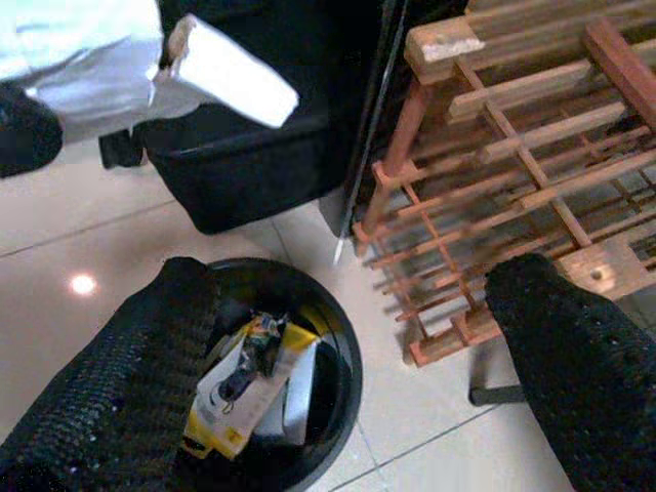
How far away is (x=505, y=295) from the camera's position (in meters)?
0.10

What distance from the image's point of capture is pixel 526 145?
0.28 m

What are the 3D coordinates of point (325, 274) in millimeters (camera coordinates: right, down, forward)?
(-9, 63, 736)

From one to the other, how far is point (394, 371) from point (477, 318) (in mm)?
299

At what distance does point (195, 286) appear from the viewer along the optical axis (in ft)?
0.30

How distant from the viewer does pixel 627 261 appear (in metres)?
0.26

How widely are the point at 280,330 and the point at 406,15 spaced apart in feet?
1.33

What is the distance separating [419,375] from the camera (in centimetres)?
67.2

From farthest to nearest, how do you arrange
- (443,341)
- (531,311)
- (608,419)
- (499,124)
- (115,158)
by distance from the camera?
(115,158) → (443,341) → (499,124) → (531,311) → (608,419)

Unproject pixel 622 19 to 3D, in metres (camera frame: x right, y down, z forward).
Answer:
(0.232, -0.174, 0.335)

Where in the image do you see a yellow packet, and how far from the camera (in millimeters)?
(244, 398), 524 millimeters

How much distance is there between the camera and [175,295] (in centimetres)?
8.1

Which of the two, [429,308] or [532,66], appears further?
[429,308]

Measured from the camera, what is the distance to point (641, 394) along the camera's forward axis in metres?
0.06

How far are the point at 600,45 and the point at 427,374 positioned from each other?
0.52 meters

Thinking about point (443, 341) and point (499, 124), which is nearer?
point (499, 124)

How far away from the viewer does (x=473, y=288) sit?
0.67 metres

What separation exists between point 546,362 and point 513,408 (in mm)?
683
